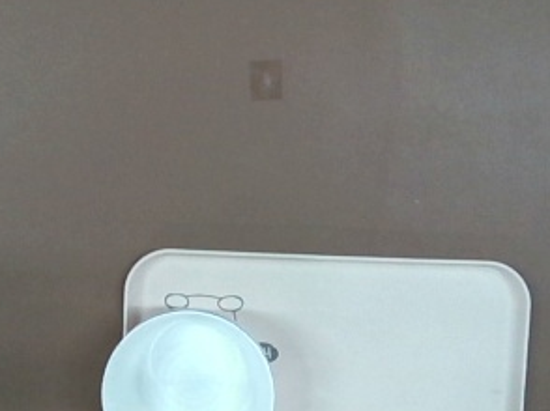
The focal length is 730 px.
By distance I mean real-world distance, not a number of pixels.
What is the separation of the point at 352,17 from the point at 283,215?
0.156 meters

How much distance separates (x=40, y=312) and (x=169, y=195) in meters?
0.134

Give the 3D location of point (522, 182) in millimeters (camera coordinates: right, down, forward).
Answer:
(187, -17, 556)

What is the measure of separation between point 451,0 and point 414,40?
40 mm

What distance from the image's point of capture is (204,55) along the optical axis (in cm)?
54.2

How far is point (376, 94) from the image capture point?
548mm

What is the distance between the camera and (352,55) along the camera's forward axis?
54.6 centimetres

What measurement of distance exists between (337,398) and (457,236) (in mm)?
154

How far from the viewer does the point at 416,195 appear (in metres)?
0.553

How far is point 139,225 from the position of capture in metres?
0.545

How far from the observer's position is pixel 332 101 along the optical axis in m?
0.547

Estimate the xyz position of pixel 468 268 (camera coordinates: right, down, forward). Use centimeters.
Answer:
(14.6, 4.8, 55.5)

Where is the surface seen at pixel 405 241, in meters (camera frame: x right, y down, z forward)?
(0.098, 0.028, 0.554)

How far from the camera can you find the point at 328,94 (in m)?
0.547

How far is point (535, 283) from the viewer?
0.560m

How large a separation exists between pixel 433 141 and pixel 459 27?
0.284 ft

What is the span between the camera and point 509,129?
55.4 cm
